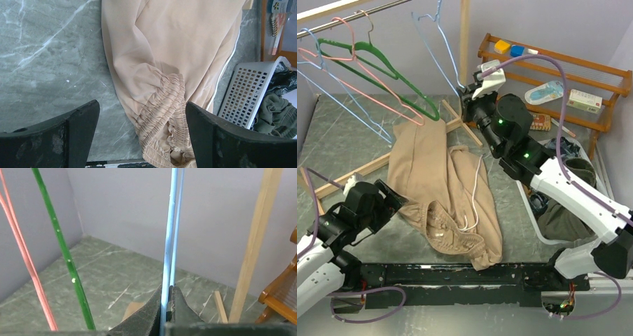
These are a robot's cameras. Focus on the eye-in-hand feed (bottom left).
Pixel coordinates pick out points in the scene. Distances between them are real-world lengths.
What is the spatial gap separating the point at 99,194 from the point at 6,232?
0.27 meters

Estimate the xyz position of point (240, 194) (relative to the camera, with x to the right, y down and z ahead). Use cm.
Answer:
(20.1, -12.6, 50.8)

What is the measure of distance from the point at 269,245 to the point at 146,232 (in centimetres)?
36.1

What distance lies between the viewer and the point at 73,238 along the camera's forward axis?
0.90 meters

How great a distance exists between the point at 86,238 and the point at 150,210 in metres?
0.32

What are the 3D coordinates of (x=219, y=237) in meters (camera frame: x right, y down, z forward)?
(0.182, -0.037, 0.606)

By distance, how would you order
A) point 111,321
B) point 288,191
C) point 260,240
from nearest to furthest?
point 260,240, point 288,191, point 111,321

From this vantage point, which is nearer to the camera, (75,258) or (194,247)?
(194,247)

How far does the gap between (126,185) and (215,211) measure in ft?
0.87

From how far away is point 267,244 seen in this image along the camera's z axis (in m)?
0.54

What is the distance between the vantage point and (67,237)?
879mm

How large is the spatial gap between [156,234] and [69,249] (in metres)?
0.35

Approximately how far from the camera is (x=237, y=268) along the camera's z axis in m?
0.62

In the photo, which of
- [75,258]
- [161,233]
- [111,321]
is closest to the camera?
[111,321]

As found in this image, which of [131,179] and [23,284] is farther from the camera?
[23,284]

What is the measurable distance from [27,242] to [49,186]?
17.9 cm

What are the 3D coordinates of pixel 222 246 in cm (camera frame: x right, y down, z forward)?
(19.5, -1.5, 61.3)

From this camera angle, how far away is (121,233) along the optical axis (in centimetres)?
82.1

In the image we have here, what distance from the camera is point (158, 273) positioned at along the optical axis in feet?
2.43

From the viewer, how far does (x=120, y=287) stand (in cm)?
71.2

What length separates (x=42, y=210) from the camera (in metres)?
0.77

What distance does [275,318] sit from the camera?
21.43 inches

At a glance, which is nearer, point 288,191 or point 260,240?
point 260,240
